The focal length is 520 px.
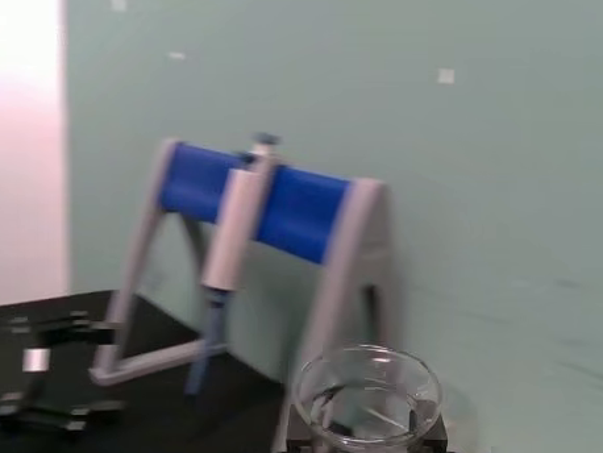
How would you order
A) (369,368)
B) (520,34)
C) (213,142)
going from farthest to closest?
1. (213,142)
2. (520,34)
3. (369,368)

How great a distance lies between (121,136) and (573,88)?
2.327 ft

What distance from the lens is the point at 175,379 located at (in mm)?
609

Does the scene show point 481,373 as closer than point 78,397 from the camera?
Yes

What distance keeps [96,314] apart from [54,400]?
9.44 inches

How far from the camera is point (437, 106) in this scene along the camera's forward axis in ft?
1.44

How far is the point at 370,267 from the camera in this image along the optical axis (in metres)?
0.40

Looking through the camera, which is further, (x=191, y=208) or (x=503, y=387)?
(x=191, y=208)

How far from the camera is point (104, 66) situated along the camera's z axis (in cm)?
90.0

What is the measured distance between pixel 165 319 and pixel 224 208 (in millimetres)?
388

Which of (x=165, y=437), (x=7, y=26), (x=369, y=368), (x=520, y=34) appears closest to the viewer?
(x=369, y=368)

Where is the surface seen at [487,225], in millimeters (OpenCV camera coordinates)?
(152, -1, 412)

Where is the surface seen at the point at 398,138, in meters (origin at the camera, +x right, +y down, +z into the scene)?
(0.089, -0.079, 0.472)

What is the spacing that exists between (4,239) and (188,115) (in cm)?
54.0

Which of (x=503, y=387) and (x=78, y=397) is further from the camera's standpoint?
(x=78, y=397)

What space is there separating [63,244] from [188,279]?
462mm

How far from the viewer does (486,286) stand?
0.42 meters

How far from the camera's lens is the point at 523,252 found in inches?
15.37

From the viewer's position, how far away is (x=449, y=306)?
0.44 m

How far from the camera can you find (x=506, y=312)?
0.40m

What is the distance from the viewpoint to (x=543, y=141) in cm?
37.4

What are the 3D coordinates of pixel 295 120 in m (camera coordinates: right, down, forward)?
(-0.005, -0.114, 0.571)

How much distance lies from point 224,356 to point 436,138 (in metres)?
0.40
